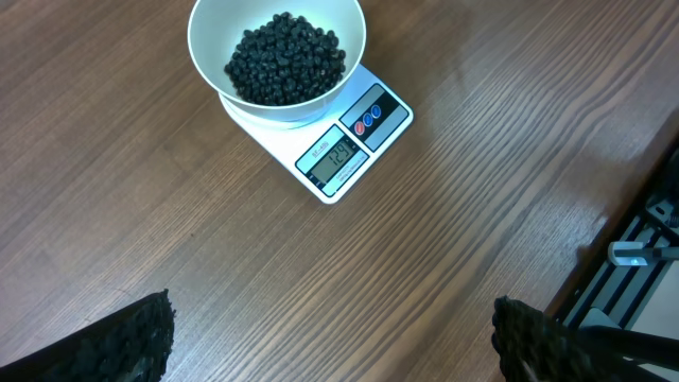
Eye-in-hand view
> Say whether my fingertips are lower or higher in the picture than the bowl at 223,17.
lower
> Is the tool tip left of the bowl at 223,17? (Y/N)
N
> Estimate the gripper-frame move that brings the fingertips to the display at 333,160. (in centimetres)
left: 0.8 centimetres, down: 6.6 centimetres, forward: 28.8 centimetres
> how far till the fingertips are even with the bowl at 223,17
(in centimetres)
32.5 centimetres
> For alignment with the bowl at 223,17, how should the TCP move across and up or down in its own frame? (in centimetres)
left: 12.2 centimetres, up: 7.8 centimetres
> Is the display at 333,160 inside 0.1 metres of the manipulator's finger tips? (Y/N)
N
